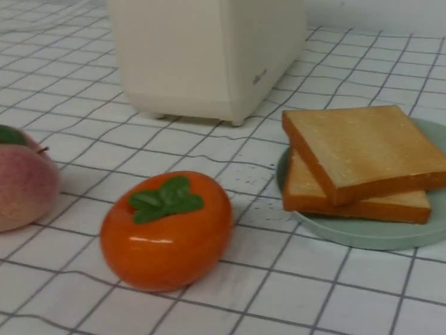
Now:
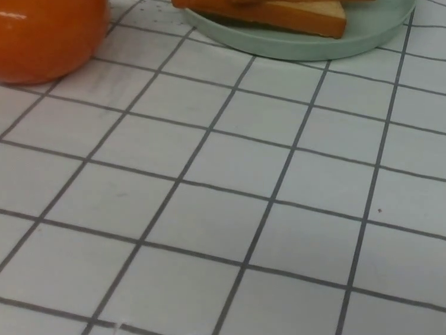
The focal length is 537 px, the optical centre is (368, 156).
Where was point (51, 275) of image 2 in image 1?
out of view
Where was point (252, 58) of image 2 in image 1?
[348, 250]
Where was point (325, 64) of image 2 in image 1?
[413, 251]
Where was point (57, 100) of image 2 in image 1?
[187, 304]
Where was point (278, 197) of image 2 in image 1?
out of view
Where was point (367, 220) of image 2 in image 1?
out of view
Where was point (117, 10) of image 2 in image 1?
[236, 211]
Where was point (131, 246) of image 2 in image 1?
out of view
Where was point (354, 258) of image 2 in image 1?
out of view
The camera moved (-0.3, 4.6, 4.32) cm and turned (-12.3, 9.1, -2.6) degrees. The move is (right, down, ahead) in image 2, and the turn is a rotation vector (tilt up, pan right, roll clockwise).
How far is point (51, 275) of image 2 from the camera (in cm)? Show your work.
In image 1: out of view, so can't triangulate
Estimated depth ≈ 22.6 cm
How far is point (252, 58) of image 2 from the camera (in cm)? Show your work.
In image 1: (348, 250)
Lens distortion: small
With the camera's turn undone = (348, 250) rotated by (12.3, -9.1, 2.6) degrees = (260, 131)
Parallax in y = 131 - 58 = 73 px
Pixels from centre = 131 - 156 = -25 px
Depth = (focal length * move down - pixels from centre * move ahead) / parallax = (537 * 4.6 - (-25) * 4.32) / 73 = (2470.2 - (-108)) / 73 = 2578.2 / 73 = 35.3 cm
